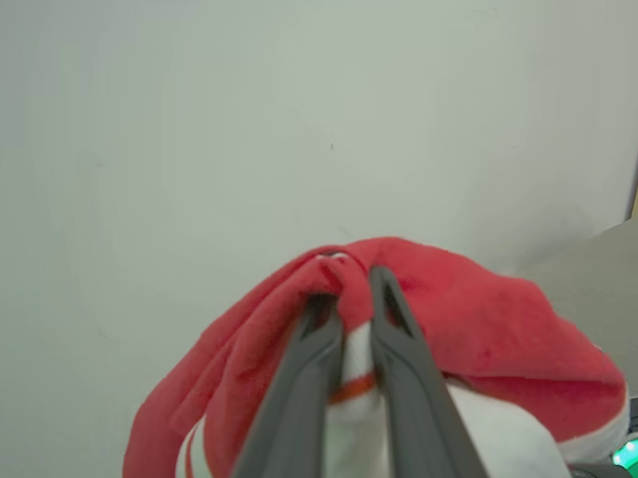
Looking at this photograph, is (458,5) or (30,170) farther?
(458,5)

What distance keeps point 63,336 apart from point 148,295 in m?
0.12

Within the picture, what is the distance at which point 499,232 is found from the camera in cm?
100.4

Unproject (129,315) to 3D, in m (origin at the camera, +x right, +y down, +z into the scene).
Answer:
(-0.284, 0.115, 0.602)

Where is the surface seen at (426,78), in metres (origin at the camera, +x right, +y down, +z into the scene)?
(0.213, -0.319, 0.764)

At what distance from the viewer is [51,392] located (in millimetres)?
573

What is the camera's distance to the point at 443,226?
897 mm

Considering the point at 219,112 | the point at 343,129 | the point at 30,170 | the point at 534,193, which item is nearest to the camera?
the point at 30,170

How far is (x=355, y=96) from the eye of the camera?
69.9 centimetres

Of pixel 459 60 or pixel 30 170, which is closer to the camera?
pixel 30 170

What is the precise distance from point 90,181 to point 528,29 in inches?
37.26

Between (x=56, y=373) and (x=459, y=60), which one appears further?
(x=459, y=60)

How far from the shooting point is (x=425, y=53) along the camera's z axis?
29.50 inches

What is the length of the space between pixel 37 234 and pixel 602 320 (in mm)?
802

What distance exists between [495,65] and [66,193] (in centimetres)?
85.8

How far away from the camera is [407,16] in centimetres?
70.9

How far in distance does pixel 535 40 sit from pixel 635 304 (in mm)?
659

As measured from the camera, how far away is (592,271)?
694 mm

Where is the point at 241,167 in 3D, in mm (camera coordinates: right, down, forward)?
(-121, -114, 632)

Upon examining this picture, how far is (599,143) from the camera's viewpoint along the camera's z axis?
1.14 m

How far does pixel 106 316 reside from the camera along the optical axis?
1.924 ft

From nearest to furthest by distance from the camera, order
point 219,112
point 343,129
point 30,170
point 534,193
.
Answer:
point 30,170, point 219,112, point 343,129, point 534,193

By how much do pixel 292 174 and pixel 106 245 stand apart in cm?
30.2
